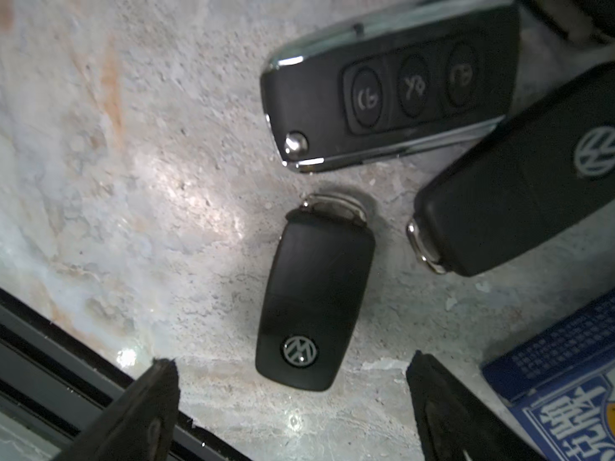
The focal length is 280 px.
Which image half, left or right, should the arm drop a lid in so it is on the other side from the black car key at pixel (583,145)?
left

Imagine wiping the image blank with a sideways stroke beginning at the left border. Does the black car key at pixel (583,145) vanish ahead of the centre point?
no

